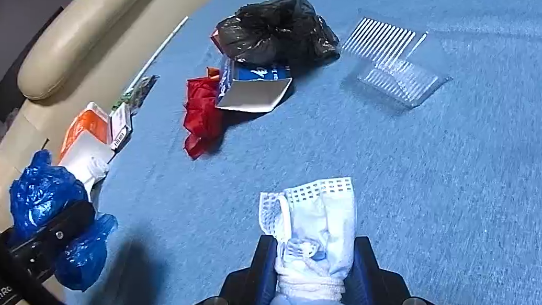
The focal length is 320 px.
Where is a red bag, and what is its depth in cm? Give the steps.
Position in the image: (201, 115)
Edge pixels: (184, 113), (222, 113)
Size in pixels = 222 - 184 = 38 px
Real size ≈ 3.7 cm
Distance = focal length * real size / size in pixels = 320 * 3.7 / 38 = 31.2 cm
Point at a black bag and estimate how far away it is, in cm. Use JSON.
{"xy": [279, 31], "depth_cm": 26.9}
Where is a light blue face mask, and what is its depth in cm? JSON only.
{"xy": [321, 230], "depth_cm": 11.4}
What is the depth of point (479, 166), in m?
0.18
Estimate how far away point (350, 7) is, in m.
0.36
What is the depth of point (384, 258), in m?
0.18
